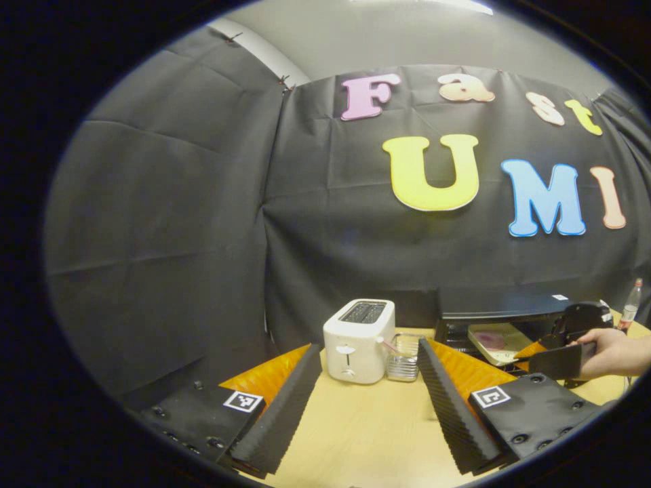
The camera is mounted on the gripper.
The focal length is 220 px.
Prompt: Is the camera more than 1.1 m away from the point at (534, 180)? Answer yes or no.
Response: No.

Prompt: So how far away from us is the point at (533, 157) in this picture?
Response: 0.466 m.

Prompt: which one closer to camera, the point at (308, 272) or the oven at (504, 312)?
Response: The oven at (504, 312).

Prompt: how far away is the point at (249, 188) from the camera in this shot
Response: 0.843 m.

